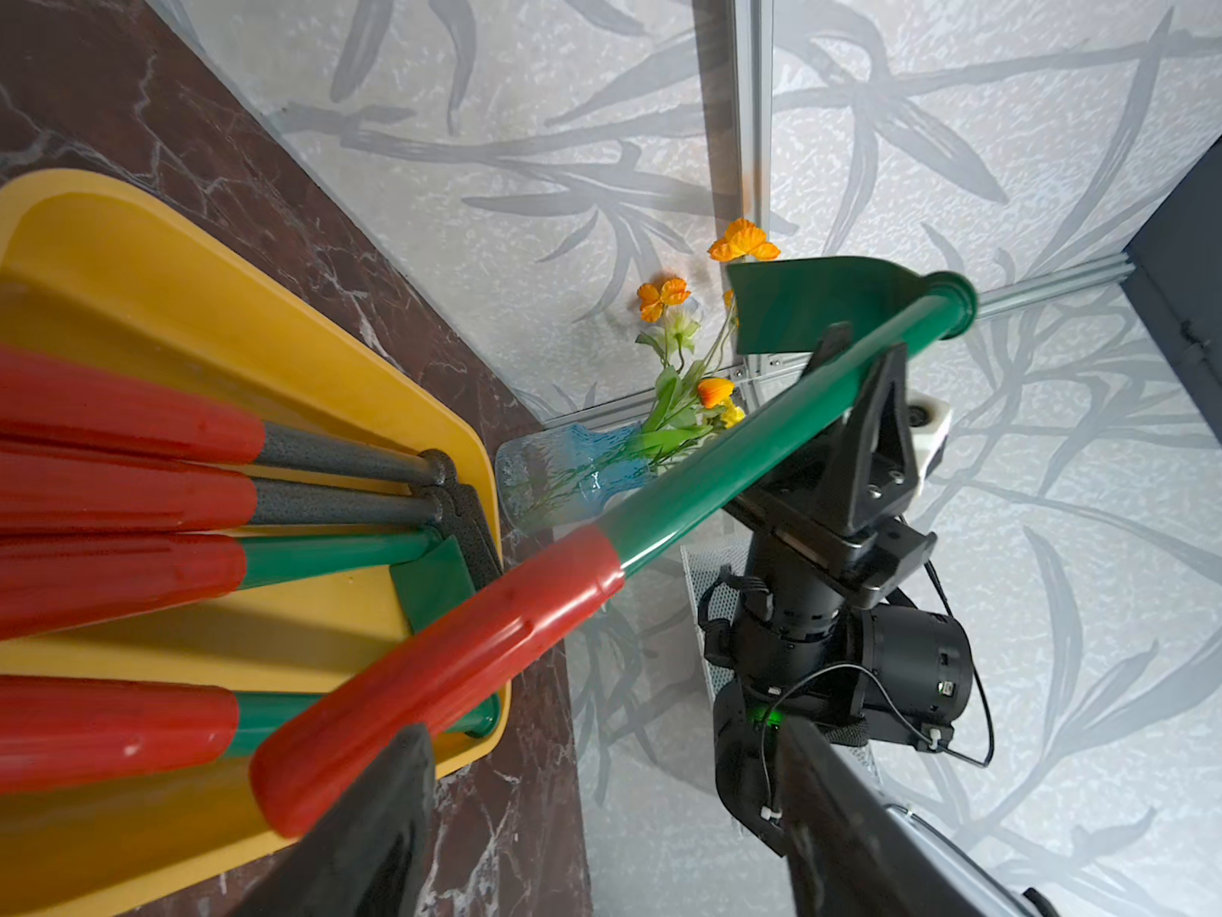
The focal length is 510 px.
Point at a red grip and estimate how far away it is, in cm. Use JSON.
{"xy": [21, 406], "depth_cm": 14.3}
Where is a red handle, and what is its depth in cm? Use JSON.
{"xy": [21, 714], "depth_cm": 13.1}
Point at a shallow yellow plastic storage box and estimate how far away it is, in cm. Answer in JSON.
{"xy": [86, 275], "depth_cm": 23.5}
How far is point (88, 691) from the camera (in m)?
0.15
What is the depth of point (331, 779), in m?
0.13
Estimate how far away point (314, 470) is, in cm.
28.6
